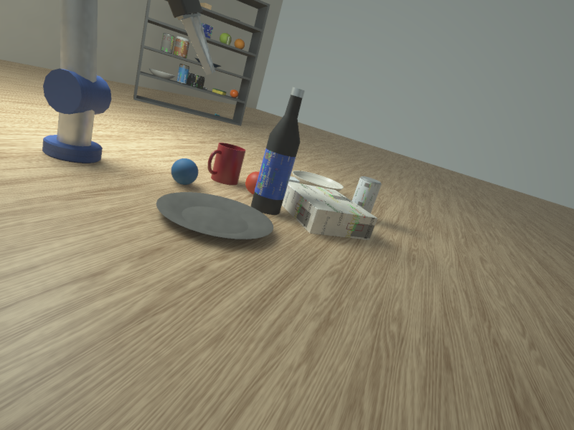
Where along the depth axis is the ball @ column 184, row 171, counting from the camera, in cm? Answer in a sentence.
Relative to the camera, the ball @ column 184, row 171 sits at a depth of 87.6 cm.
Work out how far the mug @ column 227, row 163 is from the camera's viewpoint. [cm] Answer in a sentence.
The mug @ column 227, row 163 is at a depth of 100.8 cm.
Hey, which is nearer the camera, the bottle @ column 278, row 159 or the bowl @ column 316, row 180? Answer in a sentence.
Of the bottle @ column 278, row 159 and the bowl @ column 316, row 180, the camera is closer to the bottle.
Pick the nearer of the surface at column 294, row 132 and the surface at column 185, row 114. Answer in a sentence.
The surface at column 294, row 132 and the surface at column 185, row 114 differ in depth, and the closer of them is the surface at column 294, row 132.
